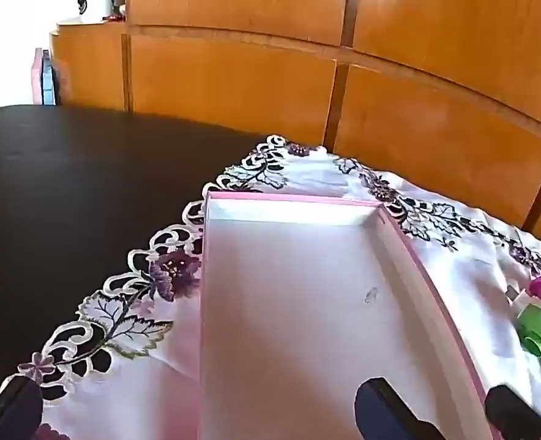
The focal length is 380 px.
[request] Is the spot at pixel (79, 295) less than 10 centimetres out from the lens?
[reply] Nope
[request] Is the spot at pixel (328, 367) less than 40 centimetres out from the lens?
[reply] Yep
[request] Is the spot at pixel (178, 358) less than 40 centimetres out from the lens?
[reply] Yep
[request] Is the spot at pixel (34, 1) less than 55 centimetres out from the lens?
[reply] Nope
[request] Is the spot at pixel (224, 7) less than 80 centimetres out from the lens?
[reply] Yep
